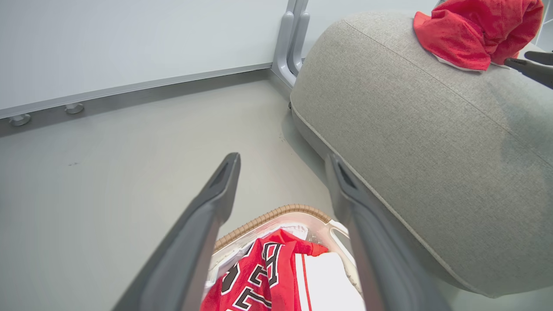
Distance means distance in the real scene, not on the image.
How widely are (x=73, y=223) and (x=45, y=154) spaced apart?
0.160 metres

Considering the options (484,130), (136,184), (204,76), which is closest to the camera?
(484,130)

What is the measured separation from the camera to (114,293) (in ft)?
0.959

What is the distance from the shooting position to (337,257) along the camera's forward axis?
306mm

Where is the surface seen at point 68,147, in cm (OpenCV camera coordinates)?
(-40.0, -1.4, 39.5)

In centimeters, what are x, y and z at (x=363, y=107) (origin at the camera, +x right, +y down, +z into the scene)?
(14.7, -8.1, 35.7)

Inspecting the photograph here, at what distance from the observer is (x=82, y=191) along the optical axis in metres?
0.358

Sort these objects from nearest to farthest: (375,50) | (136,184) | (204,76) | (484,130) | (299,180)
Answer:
1. (484,130)
2. (375,50)
3. (136,184)
4. (299,180)
5. (204,76)

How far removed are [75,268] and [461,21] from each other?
642 millimetres

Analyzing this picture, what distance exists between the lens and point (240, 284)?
0.860 ft

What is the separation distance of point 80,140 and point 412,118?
598 millimetres

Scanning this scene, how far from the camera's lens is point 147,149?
440mm

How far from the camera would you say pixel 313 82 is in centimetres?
42.6

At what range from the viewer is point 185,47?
47.6 centimetres

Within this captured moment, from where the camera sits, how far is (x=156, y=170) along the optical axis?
41.9 cm

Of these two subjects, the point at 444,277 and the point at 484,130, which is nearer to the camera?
the point at 484,130

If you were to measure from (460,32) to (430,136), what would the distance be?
146mm

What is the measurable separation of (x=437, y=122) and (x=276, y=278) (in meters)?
0.294

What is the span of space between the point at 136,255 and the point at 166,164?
17.1cm

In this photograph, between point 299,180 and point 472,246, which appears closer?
point 472,246

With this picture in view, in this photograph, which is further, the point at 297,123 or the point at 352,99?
the point at 297,123

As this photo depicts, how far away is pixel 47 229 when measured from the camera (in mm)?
311

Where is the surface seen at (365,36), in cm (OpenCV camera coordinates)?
(15.1, -20.2, 35.1)
